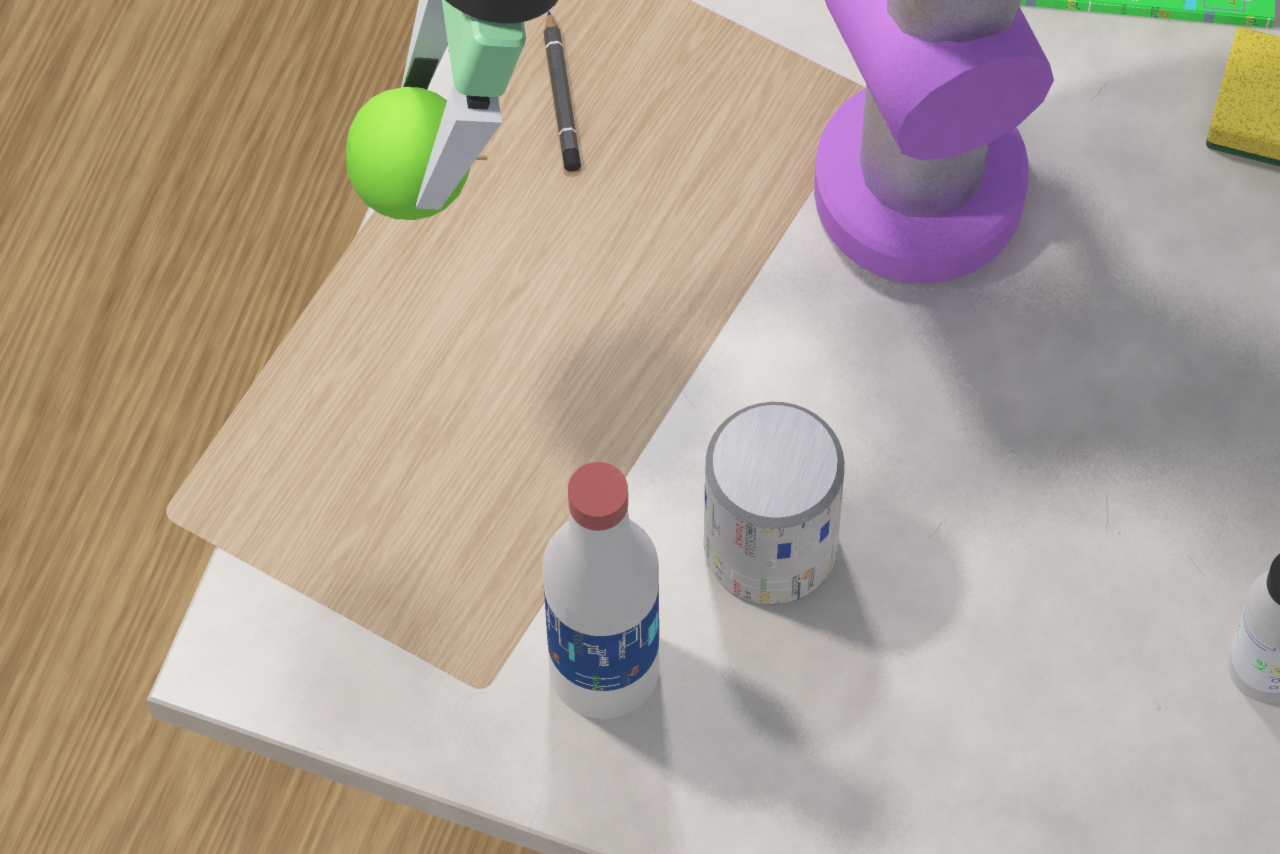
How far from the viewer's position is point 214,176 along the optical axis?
11.271ft

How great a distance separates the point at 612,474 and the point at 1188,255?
0.469 m

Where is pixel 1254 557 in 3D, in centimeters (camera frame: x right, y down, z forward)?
(33.9, 7.2, 232.4)

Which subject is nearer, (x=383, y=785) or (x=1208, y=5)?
(x=383, y=785)

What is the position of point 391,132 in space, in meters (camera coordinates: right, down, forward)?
(-0.125, -0.148, 2.121)

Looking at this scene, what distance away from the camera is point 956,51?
2208mm

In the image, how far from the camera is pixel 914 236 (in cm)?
237.2

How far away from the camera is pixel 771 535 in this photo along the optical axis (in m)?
2.226

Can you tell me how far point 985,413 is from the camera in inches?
93.03

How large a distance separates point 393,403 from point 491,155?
0.552 feet

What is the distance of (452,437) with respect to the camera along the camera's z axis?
7.736 ft

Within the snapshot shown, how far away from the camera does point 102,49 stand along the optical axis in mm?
3488

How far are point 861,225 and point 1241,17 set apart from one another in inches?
10.80

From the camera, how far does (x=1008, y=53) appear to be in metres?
2.212

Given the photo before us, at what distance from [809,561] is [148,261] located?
4.101 feet

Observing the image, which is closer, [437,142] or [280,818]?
[437,142]

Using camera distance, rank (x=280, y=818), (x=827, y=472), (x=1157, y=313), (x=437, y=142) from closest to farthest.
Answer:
(x=437, y=142) → (x=827, y=472) → (x=1157, y=313) → (x=280, y=818)
